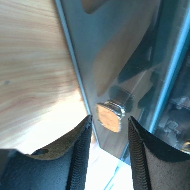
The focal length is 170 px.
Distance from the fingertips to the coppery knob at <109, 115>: 0.004 m.
